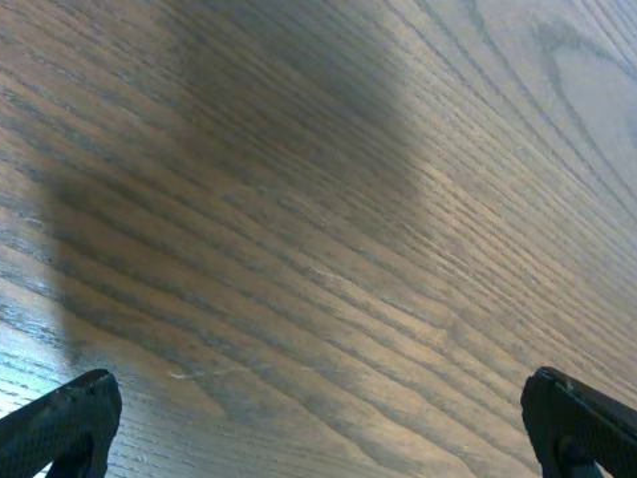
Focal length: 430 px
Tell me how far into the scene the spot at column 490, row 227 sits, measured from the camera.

around 230 mm

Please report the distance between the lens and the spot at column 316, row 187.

around 188 mm

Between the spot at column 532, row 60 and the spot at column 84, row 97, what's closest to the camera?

the spot at column 84, row 97

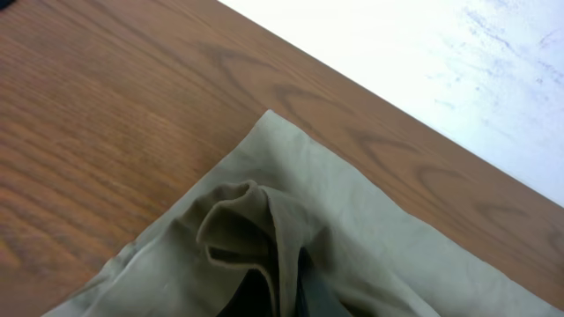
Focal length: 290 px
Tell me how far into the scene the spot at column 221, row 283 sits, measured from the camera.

around 198 mm

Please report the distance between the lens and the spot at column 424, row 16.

around 320 mm

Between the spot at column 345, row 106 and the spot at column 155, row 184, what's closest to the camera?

the spot at column 155, row 184

